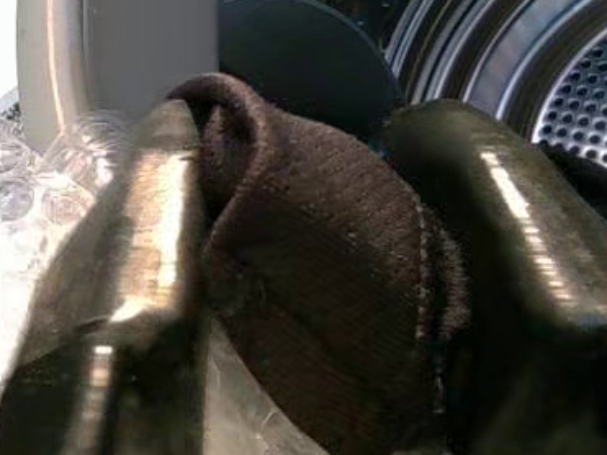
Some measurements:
Would you mind estimating how wide the dark garment at x=336, y=282 is? In inches, please. Roughly is fine.
=> 1
Need the dark garment at x=336, y=282's length. In inches, please. Roughly is fine.
=> 2
